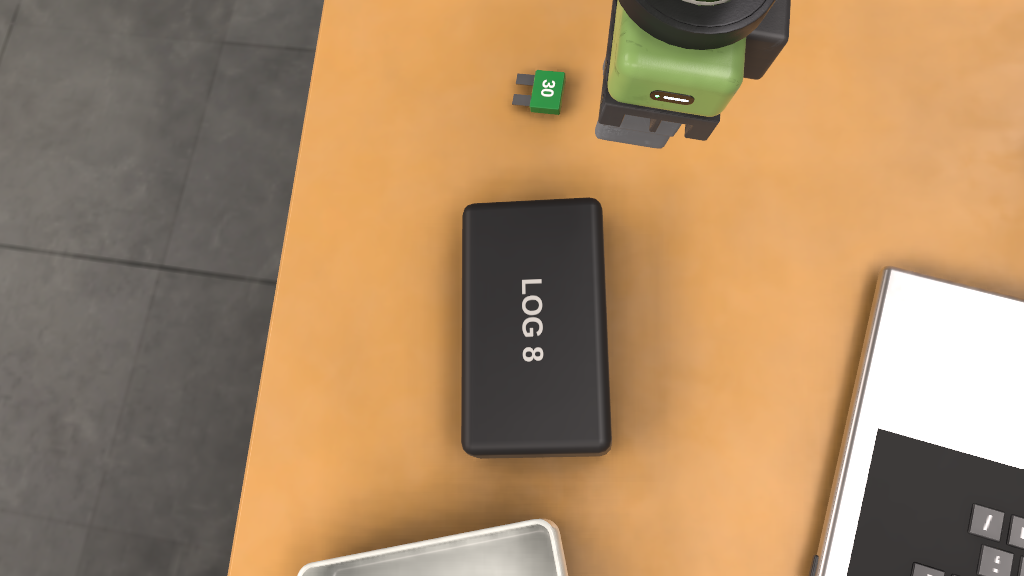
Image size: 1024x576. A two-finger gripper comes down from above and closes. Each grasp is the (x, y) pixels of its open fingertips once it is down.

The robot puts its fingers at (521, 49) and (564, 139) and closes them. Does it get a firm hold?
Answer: Yes

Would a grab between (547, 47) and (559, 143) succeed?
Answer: Yes

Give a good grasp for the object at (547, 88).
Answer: [[536, 130], [553, 58]]

